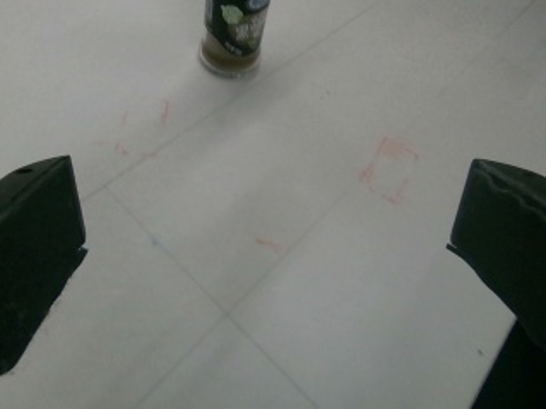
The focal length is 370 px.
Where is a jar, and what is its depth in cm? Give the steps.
Location: (237, 33)
Edge pixels: (205, 33), (261, 38)
Size in pixels = √((261 - 205)² + (38 - 33)²) = 56 px
True size ≈ 3.4 cm
Distance from the camera = focal length × true size / size in pixels = 370 × 3.4 / 56 = 22.5 cm
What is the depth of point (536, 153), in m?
0.254
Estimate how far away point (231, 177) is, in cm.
20.8
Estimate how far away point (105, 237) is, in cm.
18.1
